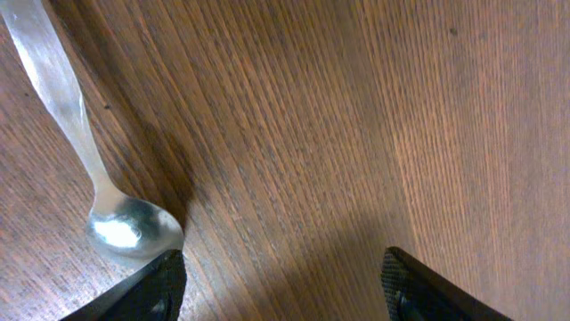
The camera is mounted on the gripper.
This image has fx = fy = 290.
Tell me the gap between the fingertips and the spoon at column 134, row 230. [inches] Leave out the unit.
2.2
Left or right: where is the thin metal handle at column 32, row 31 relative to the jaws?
left
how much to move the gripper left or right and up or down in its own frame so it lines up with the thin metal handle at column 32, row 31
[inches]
2.9 to the left; 2.7 up
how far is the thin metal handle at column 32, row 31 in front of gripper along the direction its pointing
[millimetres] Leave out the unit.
22
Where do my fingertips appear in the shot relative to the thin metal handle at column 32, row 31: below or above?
below
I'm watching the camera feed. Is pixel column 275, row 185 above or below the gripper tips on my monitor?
above
